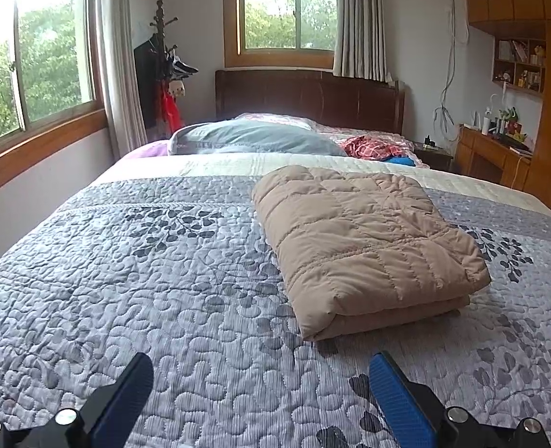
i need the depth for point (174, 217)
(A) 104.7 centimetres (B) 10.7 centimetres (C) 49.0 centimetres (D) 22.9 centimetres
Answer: C
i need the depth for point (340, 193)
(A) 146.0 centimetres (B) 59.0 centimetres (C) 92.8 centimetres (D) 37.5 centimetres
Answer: D
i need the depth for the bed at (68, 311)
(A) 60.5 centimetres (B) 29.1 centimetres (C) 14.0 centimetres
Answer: B
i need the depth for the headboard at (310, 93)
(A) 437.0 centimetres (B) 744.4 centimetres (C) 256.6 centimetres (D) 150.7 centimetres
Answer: C
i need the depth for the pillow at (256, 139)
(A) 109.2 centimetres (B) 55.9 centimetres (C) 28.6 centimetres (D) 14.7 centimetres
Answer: A
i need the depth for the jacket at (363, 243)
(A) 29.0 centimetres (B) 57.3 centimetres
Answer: A
